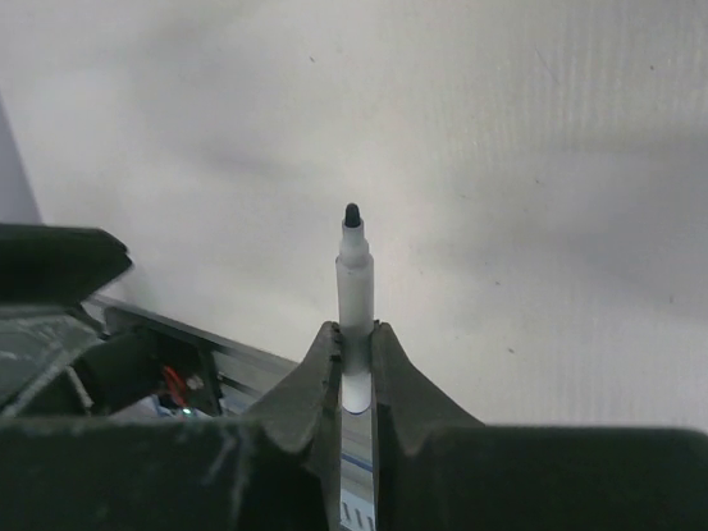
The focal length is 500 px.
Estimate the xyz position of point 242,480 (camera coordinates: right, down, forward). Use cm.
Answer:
(-0.7, 1.4, 3.2)

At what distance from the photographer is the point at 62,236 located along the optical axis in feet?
0.52

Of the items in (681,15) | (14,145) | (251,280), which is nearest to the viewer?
(681,15)

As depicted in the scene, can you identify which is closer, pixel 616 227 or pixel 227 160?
pixel 616 227

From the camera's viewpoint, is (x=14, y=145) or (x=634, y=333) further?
(x=14, y=145)

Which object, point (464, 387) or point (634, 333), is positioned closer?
point (634, 333)

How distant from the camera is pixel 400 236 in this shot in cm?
22.3

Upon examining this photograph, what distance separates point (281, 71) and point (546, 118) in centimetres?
13.4

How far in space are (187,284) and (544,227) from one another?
287 millimetres

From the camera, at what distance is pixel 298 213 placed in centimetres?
26.6

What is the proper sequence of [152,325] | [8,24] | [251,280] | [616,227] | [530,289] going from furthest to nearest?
[8,24] → [152,325] → [251,280] → [530,289] → [616,227]

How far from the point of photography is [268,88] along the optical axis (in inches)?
9.95

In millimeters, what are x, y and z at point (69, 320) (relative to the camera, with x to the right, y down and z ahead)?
(-77, 15, 135)

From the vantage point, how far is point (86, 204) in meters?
0.48

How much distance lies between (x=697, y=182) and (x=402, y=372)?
0.11 meters

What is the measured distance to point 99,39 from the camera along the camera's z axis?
0.36m

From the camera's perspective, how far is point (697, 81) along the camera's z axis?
134mm

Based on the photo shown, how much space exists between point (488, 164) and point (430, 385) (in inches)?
4.41

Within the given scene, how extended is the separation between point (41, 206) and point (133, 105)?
309mm

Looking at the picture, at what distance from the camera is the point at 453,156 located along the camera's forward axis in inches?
7.57

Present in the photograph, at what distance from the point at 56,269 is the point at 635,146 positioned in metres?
0.19

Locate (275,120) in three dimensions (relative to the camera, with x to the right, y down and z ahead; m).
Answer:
(-0.040, -0.074, 0.256)

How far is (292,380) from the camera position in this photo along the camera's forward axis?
10.0 cm
